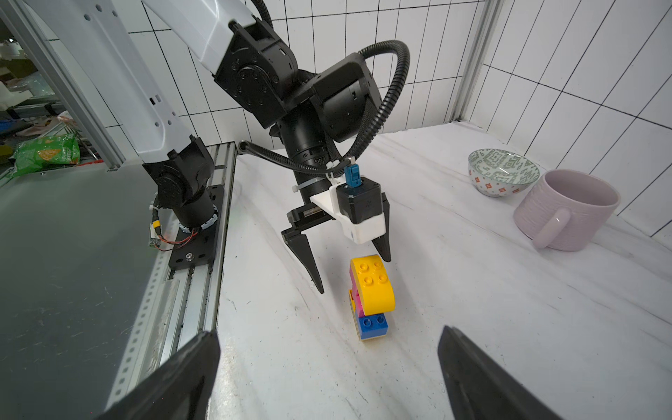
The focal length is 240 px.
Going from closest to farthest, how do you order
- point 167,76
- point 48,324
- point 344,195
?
point 344,195, point 48,324, point 167,76

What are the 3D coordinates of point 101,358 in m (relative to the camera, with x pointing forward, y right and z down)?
(0.295, -0.282, 0.174)

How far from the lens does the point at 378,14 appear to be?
22.75 inches

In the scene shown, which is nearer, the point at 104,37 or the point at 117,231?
the point at 104,37

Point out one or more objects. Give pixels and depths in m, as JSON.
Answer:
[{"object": "yellow oblong brick", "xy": [373, 287], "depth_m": 0.251}, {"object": "blue square brick", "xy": [373, 324], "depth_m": 0.277}]

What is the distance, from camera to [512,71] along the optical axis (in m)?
0.58

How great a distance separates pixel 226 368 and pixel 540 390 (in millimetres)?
356

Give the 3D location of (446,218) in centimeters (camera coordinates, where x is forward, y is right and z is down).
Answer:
(44.4, 22.8, 1.5)

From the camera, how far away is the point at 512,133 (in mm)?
605

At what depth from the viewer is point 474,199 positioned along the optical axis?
476 mm

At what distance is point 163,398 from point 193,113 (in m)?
0.70

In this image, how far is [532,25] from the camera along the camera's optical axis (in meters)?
0.52

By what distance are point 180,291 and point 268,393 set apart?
19.6 centimetres

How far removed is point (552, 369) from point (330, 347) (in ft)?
0.84

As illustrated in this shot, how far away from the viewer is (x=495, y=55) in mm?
619

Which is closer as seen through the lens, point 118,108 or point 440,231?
point 118,108

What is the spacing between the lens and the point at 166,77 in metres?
0.57

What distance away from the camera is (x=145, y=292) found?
35.8 centimetres
